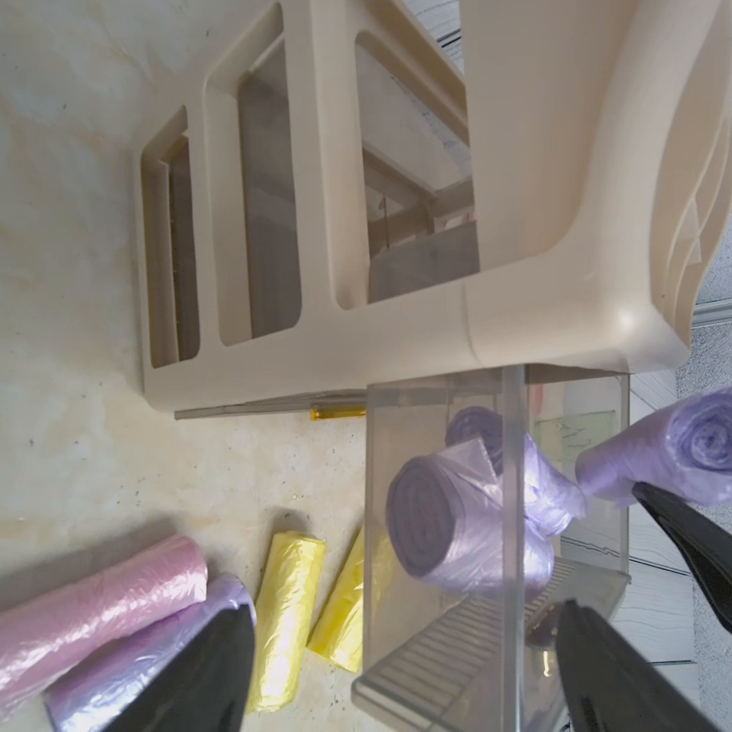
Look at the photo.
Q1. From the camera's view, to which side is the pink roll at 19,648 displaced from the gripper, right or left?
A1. Left.

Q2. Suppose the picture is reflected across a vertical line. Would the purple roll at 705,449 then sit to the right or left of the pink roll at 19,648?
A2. Left.

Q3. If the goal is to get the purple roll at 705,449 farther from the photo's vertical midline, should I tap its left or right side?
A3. Left.

